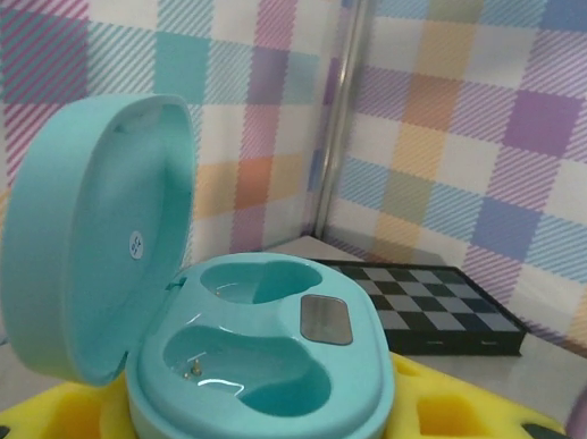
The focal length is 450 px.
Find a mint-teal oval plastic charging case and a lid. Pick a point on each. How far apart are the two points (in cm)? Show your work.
Mint-teal oval plastic charging case: at (251, 355), depth ≈ 6.9 cm
Lid: at (98, 222), depth ≈ 7.1 cm
Difference across the image ≈ 3.2 cm
Depth difference = 7.1 - 6.9 = 0.2 cm
Total distance = sqrt(difference across the image^2 + depth difference^2) = sqrt(3.2^2 + 0.2^2) = 3.2 cm
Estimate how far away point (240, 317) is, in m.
0.07
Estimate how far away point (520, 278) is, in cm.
72.7
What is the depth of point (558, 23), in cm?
64.1
